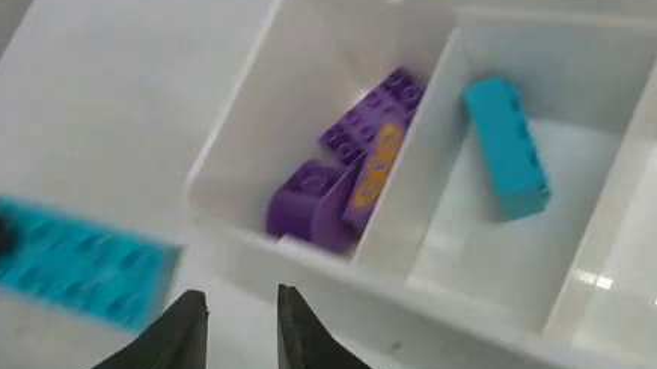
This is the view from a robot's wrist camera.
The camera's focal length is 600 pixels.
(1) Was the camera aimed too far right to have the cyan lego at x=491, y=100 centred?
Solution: No
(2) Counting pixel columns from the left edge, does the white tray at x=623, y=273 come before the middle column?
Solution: No
